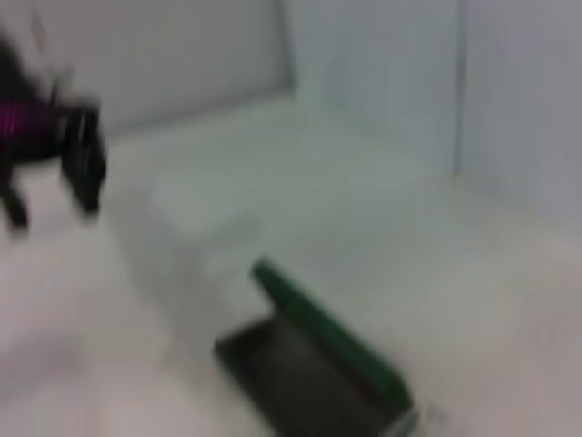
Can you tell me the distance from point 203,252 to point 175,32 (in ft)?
1.405

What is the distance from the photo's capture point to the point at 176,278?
57.5 centimetres

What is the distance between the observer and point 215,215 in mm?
669

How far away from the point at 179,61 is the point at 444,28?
1.489ft

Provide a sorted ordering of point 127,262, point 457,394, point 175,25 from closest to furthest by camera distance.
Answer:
point 457,394
point 127,262
point 175,25

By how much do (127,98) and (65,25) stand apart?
0.464ft

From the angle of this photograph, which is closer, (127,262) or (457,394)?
(457,394)

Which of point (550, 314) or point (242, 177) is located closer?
point (550, 314)

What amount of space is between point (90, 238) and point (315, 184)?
28.1cm

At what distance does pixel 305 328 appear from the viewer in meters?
0.436

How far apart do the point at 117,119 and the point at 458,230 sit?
0.576 metres

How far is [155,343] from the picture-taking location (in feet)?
1.640

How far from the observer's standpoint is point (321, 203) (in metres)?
0.675

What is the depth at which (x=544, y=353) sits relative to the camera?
1.524ft

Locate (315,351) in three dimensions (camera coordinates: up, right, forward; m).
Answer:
(-0.111, 0.015, 0.465)

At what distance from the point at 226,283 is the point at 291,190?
0.187 meters

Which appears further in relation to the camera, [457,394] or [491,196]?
[491,196]

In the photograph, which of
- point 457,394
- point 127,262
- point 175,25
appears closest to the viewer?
point 457,394

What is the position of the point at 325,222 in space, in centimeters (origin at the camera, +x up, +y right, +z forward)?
(-0.3, 3.3, 64.2)

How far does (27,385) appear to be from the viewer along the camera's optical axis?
0.470 m

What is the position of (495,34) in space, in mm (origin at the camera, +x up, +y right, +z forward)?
(186, 198, 557)

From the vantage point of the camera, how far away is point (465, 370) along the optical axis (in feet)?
1.492

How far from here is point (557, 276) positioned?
54.1cm
